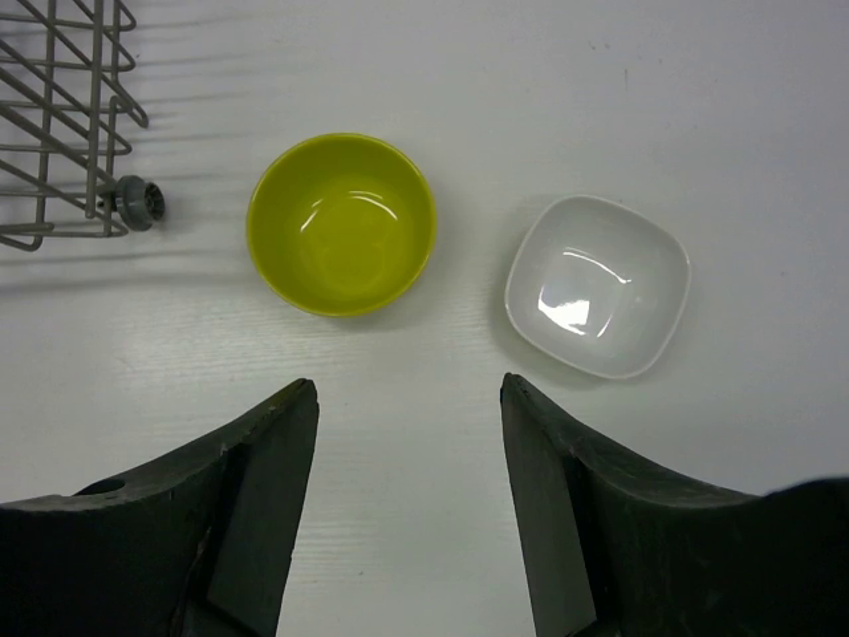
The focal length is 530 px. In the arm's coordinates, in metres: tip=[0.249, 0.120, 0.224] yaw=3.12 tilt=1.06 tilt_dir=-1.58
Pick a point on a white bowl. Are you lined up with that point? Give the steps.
White bowl: pixel (600, 278)
Going straight down, the gripper lands at: (428, 407)
Error right in the image ≈ 0.114 m
Error up in the image ≈ 0.082 m
Image right, in the arm's axes = (cos(yaw), sin(yaw)) = (cos(3.12), sin(3.12)) = (-1.000, 0.022)
Image up, in the arm's axes = (-sin(yaw), cos(yaw)) = (-0.022, -1.000)
Move = error right × image right + error up × image up = 0.114 × (-1.000, 0.022) + 0.082 × (-0.022, -1.000) = (-0.116, -0.079) m
Goal = tip + move = (0.249, 0.120) + (-0.116, -0.079) = (0.133, 0.041) m
Length of the move = √((-0.116)² + (-0.079)²) = 0.140 m
Lined up (within 0.02 m)? 0.140 ≥ 0.02, so no
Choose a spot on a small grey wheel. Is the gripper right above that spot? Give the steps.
Small grey wheel: pixel (139, 202)
Going straight down, the gripper lands at: (428, 407)
Error right in the image ≈ -0.179 m
Error up in the image ≈ 0.127 m
Image right, in the arm's axes = (cos(yaw), sin(yaw)) = (cos(3.12), sin(3.12)) = (-1.000, 0.022)
Image up, in the arm's axes = (-sin(yaw), cos(yaw)) = (-0.022, -1.000)
Move = error right × image right + error up × image up = -0.179 × (-1.000, 0.022) + 0.127 × (-0.022, -1.000) = (0.176, -0.131) m
Goal = tip + move = (0.249, 0.120) + (0.176, -0.131) = (0.425, -0.011) m
Length of the move = √(0.176² + (-0.131)²) = 0.219 m
Lined up (within 0.02 m)? 0.219 ≥ 0.02, so no
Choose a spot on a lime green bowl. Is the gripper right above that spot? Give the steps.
Lime green bowl: pixel (342, 211)
Going straight down, the gripper lands at: (428, 407)
Error right in the image ≈ -0.056 m
Error up in the image ≈ 0.130 m
Image right, in the arm's axes = (cos(yaw), sin(yaw)) = (cos(3.12), sin(3.12)) = (-1.000, 0.022)
Image up, in the arm's axes = (-sin(yaw), cos(yaw)) = (-0.022, -1.000)
Move = error right × image right + error up × image up = -0.056 × (-1.000, 0.022) + 0.130 × (-0.022, -1.000) = (0.053, -0.131) m
Goal = tip + move = (0.249, 0.120) + (0.053, -0.131) = (0.302, -0.011) m
Length of the move = √(0.053² + (-0.131)²) = 0.141 m
Lined up (within 0.02 m)? 0.141 ≥ 0.02, so no
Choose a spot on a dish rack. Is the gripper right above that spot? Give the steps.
Dish rack: pixel (66, 59)
Going straight down, the gripper lands at: (428, 407)
Error right in the image ≈ -0.248 m
Error up in the image ≈ 0.241 m
Image right, in the arm's axes = (cos(yaw), sin(yaw)) = (cos(3.12), sin(3.12)) = (-1.000, 0.022)
Image up, in the arm's axes = (-sin(yaw), cos(yaw)) = (-0.022, -1.000)
Move = error right × image right + error up × image up = -0.248 × (-1.000, 0.022) + 0.241 × (-0.022, -1.000) = (0.243, -0.246) m
Goal = tip + move = (0.249, 0.120) + (0.243, -0.246) = (0.492, -0.126) m
Length of the move = √(0.243² + (-0.246)²) = 0.346 m
Lined up (within 0.02 m)? 0.346 ≥ 0.02, so no
